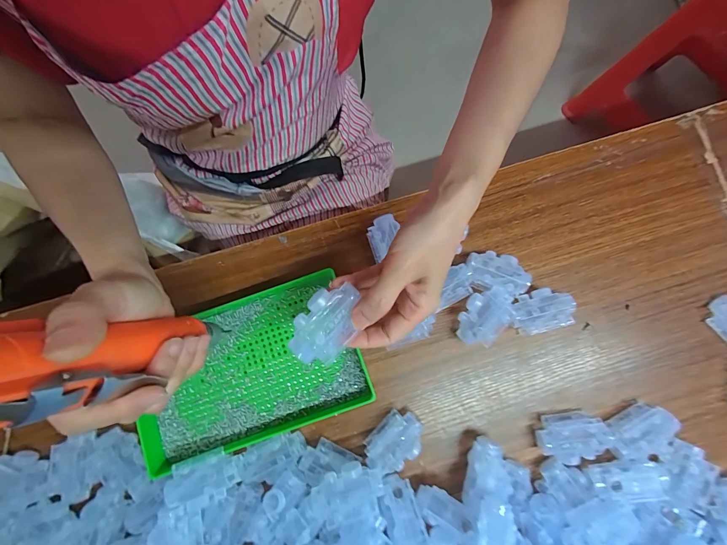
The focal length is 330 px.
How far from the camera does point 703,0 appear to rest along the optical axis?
2.356ft

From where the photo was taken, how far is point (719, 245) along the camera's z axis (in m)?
0.390

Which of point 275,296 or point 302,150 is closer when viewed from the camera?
point 275,296

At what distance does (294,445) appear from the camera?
0.355 meters

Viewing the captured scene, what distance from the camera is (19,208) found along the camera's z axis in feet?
1.601

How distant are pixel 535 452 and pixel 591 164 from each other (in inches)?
13.70

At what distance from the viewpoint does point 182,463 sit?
33.1 centimetres

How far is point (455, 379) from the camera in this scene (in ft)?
1.249

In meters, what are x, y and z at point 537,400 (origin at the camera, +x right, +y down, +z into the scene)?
(0.196, 0.145, 0.374)

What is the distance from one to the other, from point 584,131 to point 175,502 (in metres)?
1.351

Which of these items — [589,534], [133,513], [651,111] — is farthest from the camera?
[651,111]

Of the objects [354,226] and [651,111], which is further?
[651,111]

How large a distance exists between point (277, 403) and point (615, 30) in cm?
166.8

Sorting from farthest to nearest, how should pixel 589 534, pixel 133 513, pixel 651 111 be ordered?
pixel 651 111, pixel 133 513, pixel 589 534

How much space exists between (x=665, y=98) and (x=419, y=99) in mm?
1032

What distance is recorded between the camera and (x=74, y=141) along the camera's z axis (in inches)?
11.91

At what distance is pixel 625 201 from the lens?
1.311ft

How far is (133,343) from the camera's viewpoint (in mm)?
197

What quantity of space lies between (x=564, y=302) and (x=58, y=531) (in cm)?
57.3

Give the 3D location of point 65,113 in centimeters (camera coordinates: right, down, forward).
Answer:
(-28.5, -15.2, 31.8)

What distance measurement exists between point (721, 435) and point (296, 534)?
0.455 meters

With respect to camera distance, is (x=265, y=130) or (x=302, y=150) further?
(x=302, y=150)

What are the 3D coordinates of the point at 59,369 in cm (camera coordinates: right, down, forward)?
(-14.2, 4.5, 15.5)
